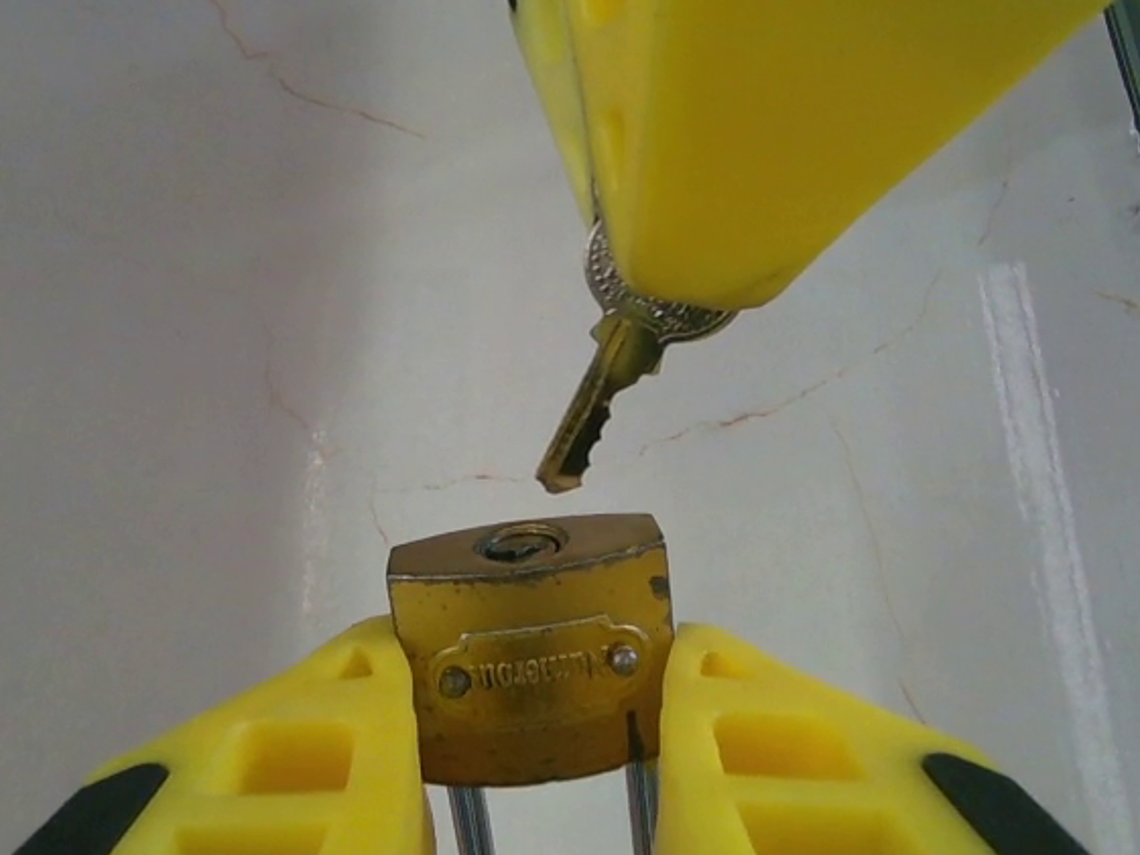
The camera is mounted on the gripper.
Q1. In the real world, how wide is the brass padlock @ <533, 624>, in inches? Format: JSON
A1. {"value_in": 1.1}

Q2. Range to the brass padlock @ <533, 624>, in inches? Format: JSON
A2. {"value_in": 3.2}

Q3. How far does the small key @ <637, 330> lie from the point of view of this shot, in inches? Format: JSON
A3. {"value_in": 3.1}

